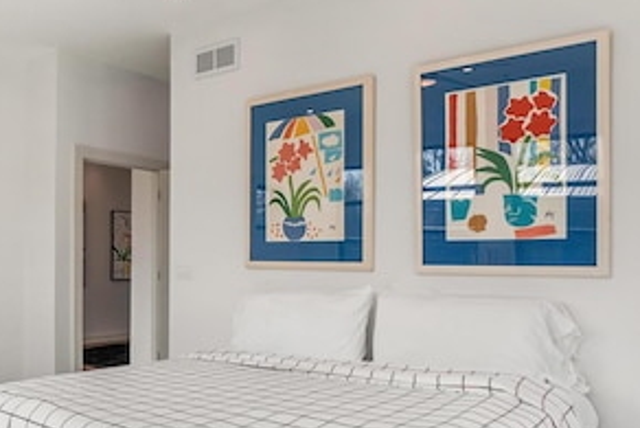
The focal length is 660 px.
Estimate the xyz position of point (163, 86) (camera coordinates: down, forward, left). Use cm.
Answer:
(-116, 588, 145)

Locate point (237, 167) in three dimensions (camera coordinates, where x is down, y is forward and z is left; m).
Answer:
(-0.29, 4.22, 0.55)

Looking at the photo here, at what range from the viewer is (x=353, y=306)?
3.41m

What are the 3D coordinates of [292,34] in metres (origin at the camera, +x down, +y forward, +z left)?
(-1.09, 4.08, 0.19)

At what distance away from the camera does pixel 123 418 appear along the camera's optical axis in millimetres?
2067

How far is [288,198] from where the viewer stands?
3.99 meters

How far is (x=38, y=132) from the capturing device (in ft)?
16.5

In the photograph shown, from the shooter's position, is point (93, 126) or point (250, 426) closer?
point (250, 426)

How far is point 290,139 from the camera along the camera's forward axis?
4007mm

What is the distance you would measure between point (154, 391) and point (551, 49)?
7.70 feet

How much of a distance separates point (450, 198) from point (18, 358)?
365 cm

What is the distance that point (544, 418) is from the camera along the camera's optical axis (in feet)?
8.18

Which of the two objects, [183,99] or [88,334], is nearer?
[183,99]

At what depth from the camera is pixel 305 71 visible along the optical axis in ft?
13.2

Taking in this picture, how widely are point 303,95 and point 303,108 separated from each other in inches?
3.1

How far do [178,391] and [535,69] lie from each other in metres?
2.20

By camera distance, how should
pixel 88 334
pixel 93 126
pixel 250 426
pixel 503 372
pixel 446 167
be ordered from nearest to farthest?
pixel 250 426 → pixel 503 372 → pixel 446 167 → pixel 93 126 → pixel 88 334

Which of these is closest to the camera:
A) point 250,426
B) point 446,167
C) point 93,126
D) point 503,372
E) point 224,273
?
point 250,426

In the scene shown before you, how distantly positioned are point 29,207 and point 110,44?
1.47m

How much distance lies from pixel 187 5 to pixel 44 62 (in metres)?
1.61

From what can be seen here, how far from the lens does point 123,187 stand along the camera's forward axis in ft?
28.6

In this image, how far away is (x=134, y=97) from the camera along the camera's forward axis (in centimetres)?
559

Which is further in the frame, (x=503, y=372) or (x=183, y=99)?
(x=183, y=99)
